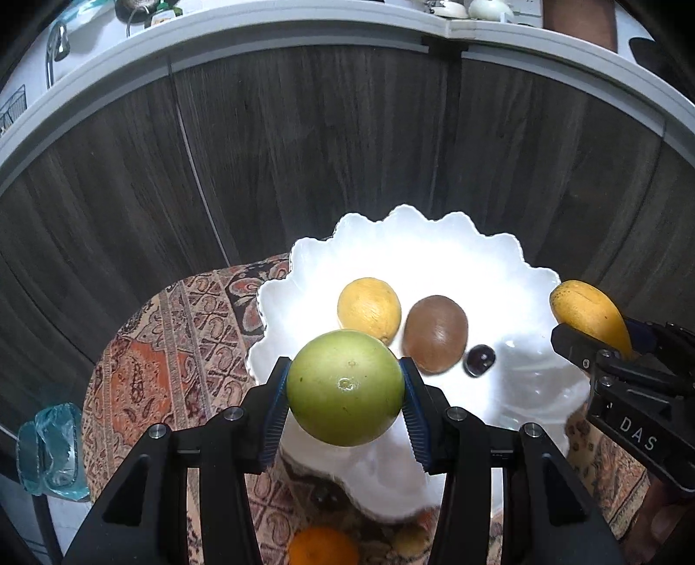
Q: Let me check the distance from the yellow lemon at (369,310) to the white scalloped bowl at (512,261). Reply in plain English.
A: About 169 millimeters apart.
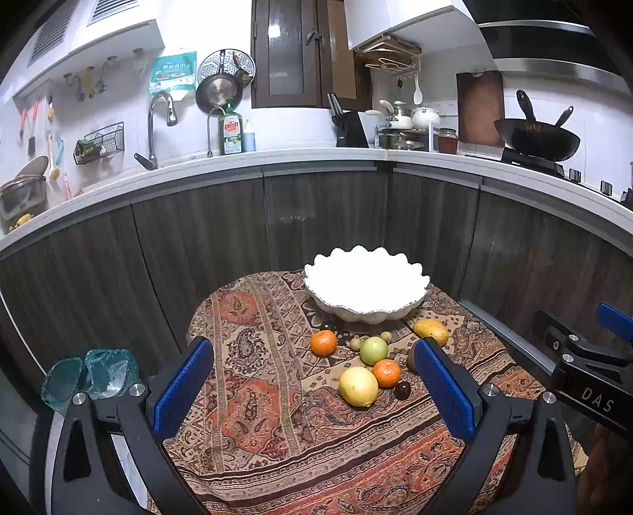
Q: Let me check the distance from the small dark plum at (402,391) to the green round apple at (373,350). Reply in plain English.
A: About 86 millimeters apart.
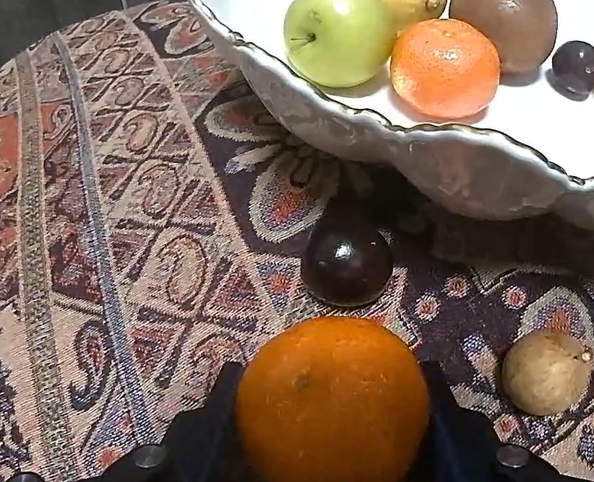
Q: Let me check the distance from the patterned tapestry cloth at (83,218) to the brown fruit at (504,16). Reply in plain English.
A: About 201 millimeters apart.
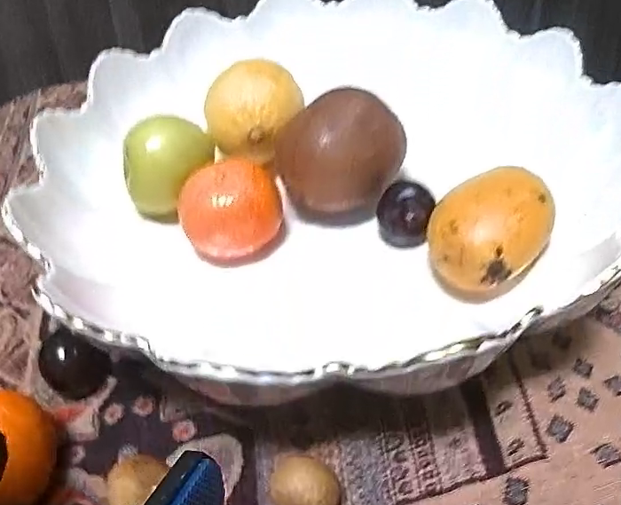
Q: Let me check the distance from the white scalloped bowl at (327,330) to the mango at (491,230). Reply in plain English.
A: About 75 millimeters apart.
